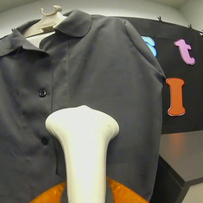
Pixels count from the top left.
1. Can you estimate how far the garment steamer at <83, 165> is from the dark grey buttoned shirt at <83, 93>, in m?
0.158 m or so.
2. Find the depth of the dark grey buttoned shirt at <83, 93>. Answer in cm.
The depth is 24.4 cm.
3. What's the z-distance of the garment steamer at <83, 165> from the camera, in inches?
About 4.3 in.
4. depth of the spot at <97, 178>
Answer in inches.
About 4.0 in.
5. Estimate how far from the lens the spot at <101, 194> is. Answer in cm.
That's 9.1 cm.
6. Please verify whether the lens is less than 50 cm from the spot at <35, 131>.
yes
